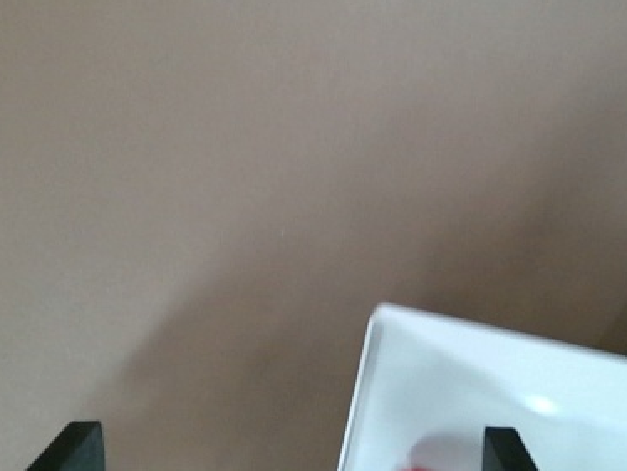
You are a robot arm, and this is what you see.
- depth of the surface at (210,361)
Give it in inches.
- 17.8 in.
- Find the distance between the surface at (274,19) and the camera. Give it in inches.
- 14.9 in.
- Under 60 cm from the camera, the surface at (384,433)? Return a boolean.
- True
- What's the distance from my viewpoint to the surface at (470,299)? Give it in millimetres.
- 406 mm.
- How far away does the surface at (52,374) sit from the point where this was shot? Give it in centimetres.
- 47.8 cm.
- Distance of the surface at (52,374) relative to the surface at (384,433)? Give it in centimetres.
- 30.0 cm.
